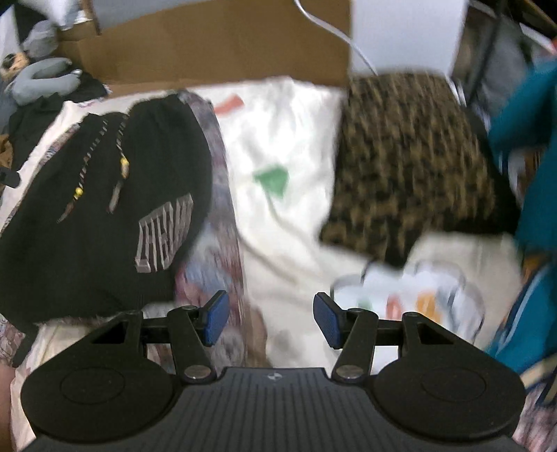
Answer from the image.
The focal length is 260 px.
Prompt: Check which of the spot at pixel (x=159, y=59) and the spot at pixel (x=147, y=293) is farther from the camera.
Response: the spot at pixel (x=159, y=59)

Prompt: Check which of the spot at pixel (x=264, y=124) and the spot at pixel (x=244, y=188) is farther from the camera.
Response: the spot at pixel (x=264, y=124)

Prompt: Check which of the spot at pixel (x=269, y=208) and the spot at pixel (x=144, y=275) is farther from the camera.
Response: the spot at pixel (x=269, y=208)

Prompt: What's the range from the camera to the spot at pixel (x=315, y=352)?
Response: 8.2 in

